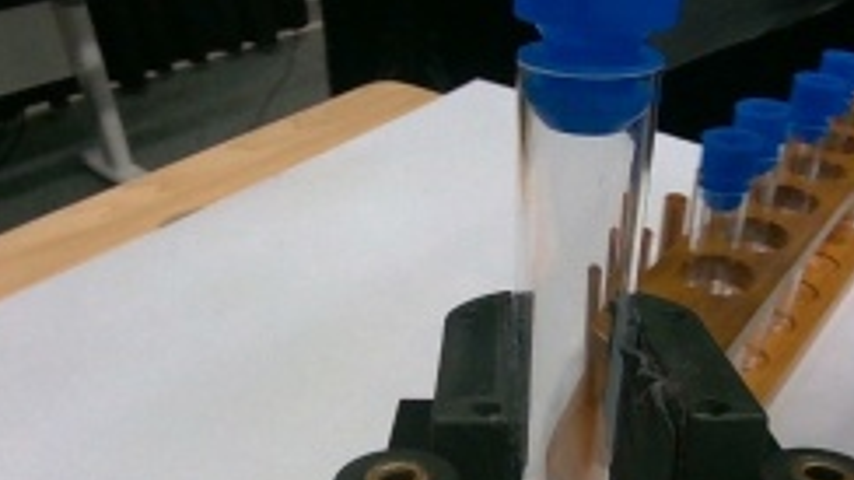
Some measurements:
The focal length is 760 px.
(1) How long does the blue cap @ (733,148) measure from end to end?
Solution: Maybe 0.9 inches.
